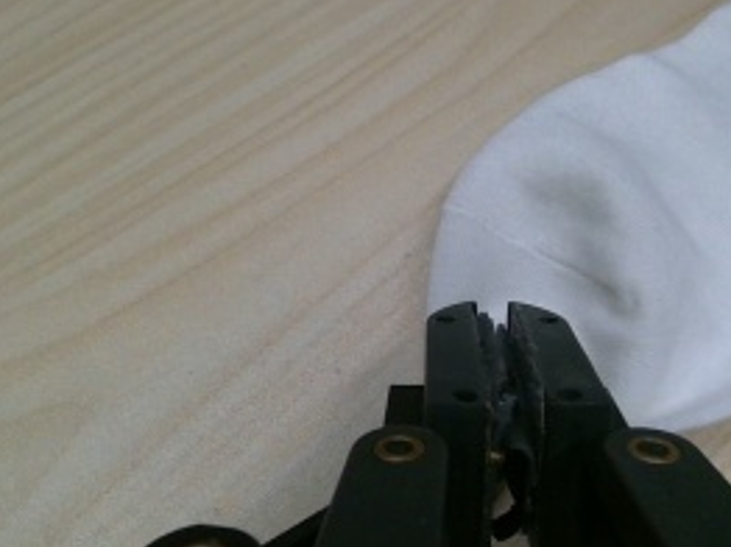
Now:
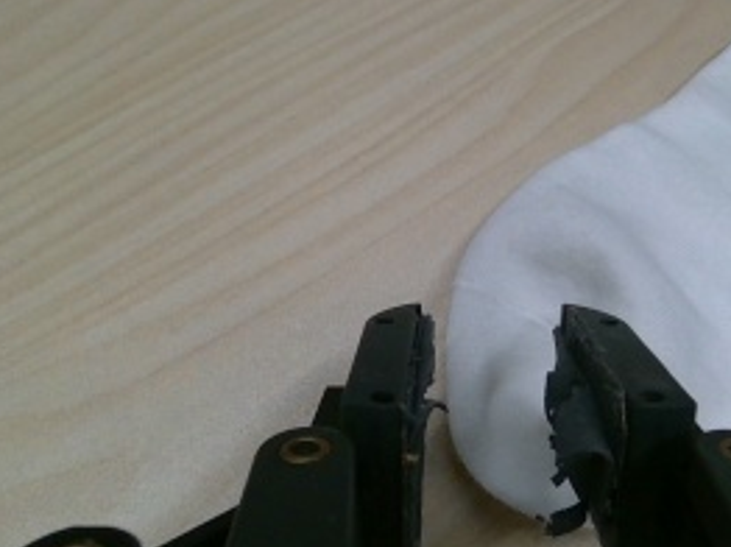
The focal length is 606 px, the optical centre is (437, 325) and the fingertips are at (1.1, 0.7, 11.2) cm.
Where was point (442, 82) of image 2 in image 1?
[398, 22]
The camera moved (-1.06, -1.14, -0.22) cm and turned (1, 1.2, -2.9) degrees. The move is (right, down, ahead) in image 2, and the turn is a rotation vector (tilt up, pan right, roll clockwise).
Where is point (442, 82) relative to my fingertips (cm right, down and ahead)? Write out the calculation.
Match in image 1: (398, 22)
Lens distortion: small
With the camera's turn undone = (398, 22) rotated by (-1, -1.2, 2.9) degrees = (401, 33)
Disparity in y = 33 - 82 = -49 px
Pixels from centre = 33 - 325 = -292 px
Depth = (focal length * move down - pixels from centre * move ahead) / disparity = (606 * (-1.14) - (-292) * (-0.22)) / (-49) = (-690.84 - 64.24) / (-49) = -755.08 / (-49) = 15.4 cm
Right of the camera = (x - centre x) * depth / focal length = (442 - 437) * 15.4 / 606 = 0.1 cm
Down from the camera = (y - centre y) * depth / focal length = (82 - 325) * 15.4 / 606 = -6.2 cm
From the fingertips = (right, down, depth) - fingertips = (0.1, -6.2, 15.4) - (1.1, 0.7, 11.2) = (-1.0, -6.9, 4.2) cm
Between the fingers? no
